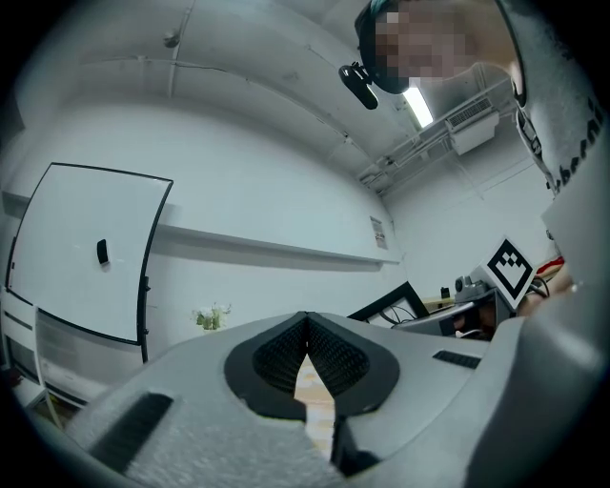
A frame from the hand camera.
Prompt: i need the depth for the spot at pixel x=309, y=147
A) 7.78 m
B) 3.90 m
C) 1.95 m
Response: C) 1.95 m

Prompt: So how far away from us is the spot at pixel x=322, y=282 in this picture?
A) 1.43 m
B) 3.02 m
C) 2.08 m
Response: A) 1.43 m

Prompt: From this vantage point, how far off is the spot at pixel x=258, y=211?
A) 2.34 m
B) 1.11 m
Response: B) 1.11 m

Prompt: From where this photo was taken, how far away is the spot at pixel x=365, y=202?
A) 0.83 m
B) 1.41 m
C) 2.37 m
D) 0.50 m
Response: C) 2.37 m

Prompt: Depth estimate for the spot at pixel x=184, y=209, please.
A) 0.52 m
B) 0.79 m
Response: B) 0.79 m

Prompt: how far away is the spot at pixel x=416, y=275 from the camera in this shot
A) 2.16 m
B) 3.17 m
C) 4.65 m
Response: A) 2.16 m

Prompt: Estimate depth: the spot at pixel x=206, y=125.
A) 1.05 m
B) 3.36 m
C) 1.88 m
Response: A) 1.05 m

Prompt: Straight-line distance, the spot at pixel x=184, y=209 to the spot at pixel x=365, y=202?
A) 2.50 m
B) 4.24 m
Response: A) 2.50 m

